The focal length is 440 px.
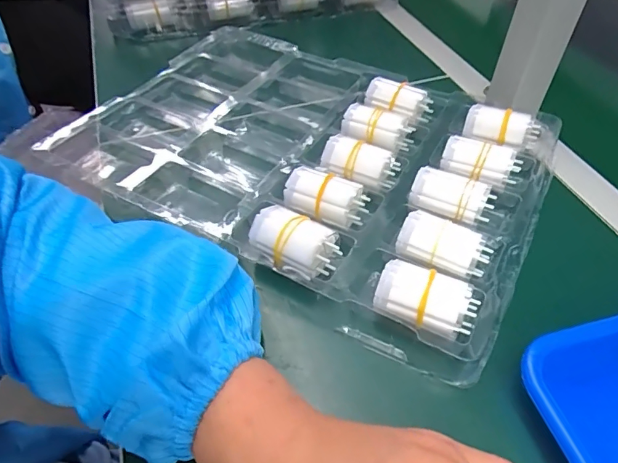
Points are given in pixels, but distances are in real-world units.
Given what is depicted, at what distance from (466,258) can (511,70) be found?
0.232m

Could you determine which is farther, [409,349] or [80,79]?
[80,79]

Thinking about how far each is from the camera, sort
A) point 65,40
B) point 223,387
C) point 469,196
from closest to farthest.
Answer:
point 223,387
point 469,196
point 65,40

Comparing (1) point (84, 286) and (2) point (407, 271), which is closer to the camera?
(1) point (84, 286)

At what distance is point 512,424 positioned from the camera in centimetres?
26.9

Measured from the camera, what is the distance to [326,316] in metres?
0.315

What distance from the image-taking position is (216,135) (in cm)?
43.6

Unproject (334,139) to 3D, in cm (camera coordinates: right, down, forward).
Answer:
(2.3, -7.9, 38.1)

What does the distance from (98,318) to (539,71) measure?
42.5 centimetres

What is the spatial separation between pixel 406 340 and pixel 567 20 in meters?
0.322

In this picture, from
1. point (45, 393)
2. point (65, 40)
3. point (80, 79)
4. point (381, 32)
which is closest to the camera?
point (45, 393)

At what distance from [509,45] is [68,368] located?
0.442 metres

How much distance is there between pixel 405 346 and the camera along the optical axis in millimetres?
293

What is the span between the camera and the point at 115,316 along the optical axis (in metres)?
0.233

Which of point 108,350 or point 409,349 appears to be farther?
point 409,349

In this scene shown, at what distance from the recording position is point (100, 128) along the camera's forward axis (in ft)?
1.411

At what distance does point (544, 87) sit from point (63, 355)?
458 mm

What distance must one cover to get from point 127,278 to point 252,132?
0.258 meters

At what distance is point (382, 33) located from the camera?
69.3cm

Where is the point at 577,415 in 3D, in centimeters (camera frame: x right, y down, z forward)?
(15.8, 10.8, 25.2)

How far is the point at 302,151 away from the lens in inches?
16.05

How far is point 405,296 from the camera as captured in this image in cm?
28.3

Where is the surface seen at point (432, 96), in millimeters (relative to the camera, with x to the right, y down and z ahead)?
(128, -138, 450)
